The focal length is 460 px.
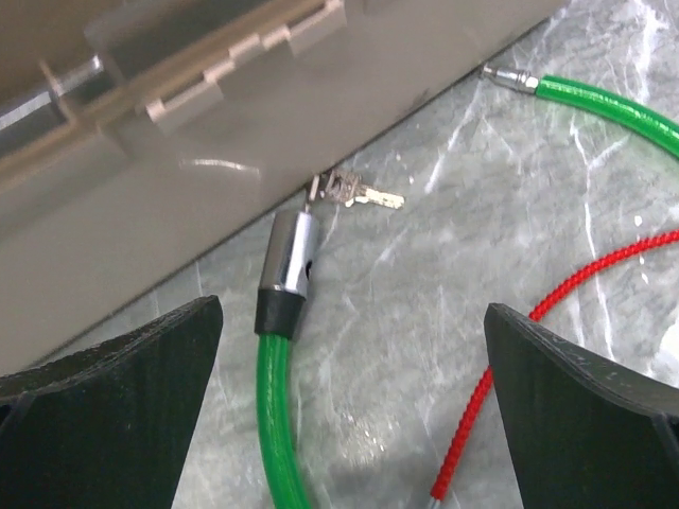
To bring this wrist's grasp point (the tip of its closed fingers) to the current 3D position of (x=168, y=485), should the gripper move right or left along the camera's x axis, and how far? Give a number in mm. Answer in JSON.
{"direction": "left", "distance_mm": 47}

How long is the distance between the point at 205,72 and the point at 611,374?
0.129 metres

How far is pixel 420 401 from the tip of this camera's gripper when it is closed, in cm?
6.9

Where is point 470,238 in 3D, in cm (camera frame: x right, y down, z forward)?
(6.4, -0.8, 21.9)

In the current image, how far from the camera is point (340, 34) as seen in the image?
161mm

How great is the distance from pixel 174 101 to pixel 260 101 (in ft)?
0.119

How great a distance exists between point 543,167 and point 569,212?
0.028 m

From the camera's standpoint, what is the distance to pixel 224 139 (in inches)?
6.71

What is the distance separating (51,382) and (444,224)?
0.179 m

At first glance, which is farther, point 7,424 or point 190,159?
point 190,159

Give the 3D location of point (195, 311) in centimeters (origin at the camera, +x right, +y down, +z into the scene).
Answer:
(-4.0, 1.6, 13.2)

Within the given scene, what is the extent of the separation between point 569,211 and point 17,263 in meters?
0.230

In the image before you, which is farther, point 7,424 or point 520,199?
point 520,199

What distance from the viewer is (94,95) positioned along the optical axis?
128 mm

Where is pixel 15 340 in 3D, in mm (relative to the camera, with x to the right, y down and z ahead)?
(-134, 36, 198)

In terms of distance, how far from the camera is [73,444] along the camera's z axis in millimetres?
80

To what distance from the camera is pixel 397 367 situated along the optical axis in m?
0.200

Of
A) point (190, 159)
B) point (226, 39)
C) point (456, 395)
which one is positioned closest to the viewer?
point (226, 39)

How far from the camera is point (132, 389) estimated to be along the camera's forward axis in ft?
0.321

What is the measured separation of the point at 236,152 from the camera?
0.181 metres

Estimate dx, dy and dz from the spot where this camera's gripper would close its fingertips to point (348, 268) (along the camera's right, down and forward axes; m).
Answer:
(0.000, -0.011, 0.073)

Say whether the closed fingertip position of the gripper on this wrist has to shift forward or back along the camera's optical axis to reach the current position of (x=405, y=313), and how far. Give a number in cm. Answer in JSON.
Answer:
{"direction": "forward", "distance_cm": 6.0}

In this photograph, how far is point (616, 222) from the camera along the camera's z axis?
211mm

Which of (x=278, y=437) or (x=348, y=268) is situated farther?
(x=348, y=268)

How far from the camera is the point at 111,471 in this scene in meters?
0.091

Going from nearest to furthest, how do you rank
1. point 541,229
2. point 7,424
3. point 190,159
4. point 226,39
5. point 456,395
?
point 7,424 < point 226,39 < point 190,159 < point 456,395 < point 541,229

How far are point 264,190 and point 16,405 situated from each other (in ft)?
0.518
